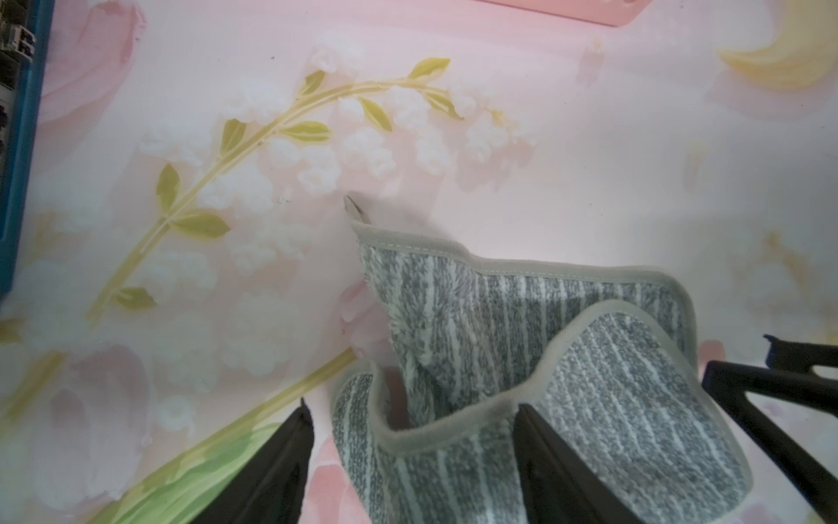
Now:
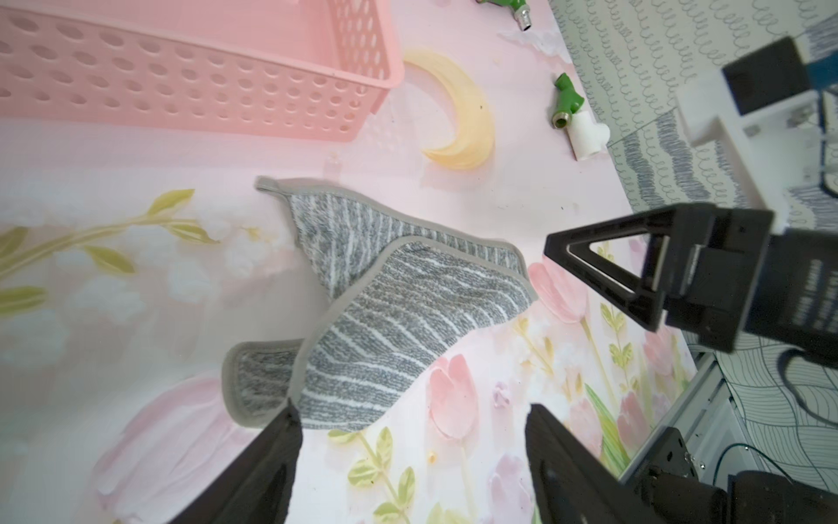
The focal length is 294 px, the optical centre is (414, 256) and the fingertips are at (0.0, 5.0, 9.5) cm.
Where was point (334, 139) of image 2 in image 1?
[603, 20]
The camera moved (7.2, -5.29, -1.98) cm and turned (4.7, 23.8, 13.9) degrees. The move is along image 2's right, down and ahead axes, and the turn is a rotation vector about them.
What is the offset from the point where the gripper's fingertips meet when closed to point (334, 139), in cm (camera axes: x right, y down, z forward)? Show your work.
Match in image 1: (603, 20)
Lens distortion: small
Without the rotation = (603, 20) rotated by (-4.7, -23.8, -13.9) degrees = (409, 63)
Shift in y = 63 - 139 = -76 px
Pixels from centre = 63 - 256 = -193 px
Depth = (focal length * move down - pixels from centre * move ahead) / shift = (294 * (-5.29) - (-193) * (-1.98)) / (-76) = (-1555.26 - 382.14) / (-76) = -1937.4 / (-76) = 25.5 cm
Right of the camera ~ -7.0 cm
Down from the camera ~ -9.5 cm
Offset = (right, down, depth) - fingertips = (-7.0, -9.5, 25.5) - (0.0, 5.0, 9.5) = (-7.0, -14.5, 16.0) cm
Between the fingers? no
